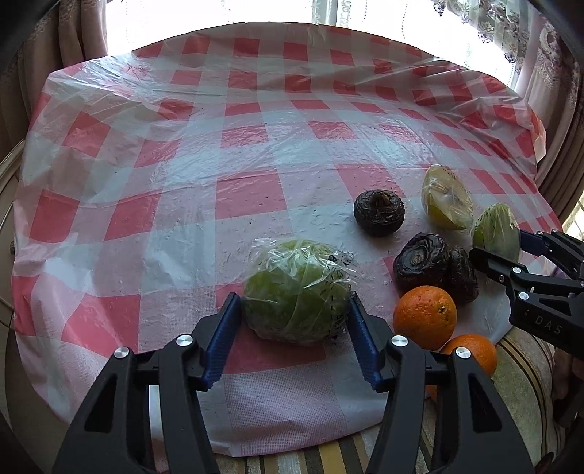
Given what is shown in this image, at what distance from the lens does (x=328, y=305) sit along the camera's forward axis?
0.099 meters

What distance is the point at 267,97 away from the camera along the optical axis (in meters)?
0.351

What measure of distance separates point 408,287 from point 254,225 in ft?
0.376

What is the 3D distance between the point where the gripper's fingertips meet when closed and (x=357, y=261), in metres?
0.052

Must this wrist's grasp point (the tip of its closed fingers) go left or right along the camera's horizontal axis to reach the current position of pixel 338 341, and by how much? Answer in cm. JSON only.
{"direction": "right", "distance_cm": 2.6}

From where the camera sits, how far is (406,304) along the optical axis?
10.5 centimetres

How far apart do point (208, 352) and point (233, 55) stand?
53.1cm

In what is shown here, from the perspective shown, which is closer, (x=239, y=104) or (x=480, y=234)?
(x=480, y=234)

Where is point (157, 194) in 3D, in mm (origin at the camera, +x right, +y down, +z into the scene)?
(-130, -46, 184)

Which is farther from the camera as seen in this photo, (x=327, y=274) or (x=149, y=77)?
(x=149, y=77)

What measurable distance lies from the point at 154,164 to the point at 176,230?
0.400 ft

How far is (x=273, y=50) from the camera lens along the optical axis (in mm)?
367

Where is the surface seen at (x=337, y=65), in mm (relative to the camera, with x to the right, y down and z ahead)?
(103, -411, 396)

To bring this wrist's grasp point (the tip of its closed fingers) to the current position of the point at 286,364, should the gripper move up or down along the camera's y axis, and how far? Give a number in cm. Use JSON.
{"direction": "down", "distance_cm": 3.1}

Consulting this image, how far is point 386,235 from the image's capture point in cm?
15.7

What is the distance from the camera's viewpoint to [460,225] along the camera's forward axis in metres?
0.145

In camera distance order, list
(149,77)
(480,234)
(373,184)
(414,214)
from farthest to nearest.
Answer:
(149,77), (373,184), (414,214), (480,234)

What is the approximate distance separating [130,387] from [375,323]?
97 mm

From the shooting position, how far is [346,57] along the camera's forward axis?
1.305 ft

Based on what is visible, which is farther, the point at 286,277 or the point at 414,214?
the point at 414,214

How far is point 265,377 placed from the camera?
102 millimetres

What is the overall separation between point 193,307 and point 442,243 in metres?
0.160

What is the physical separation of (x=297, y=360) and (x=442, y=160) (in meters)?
0.301

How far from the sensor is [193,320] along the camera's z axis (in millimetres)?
118

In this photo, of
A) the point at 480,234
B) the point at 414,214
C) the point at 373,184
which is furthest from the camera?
the point at 373,184

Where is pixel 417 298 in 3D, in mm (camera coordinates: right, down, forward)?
(65, 30, 103)

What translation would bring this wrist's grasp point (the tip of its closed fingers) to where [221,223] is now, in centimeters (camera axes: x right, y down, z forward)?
(-5.4, -4.9, 3.3)
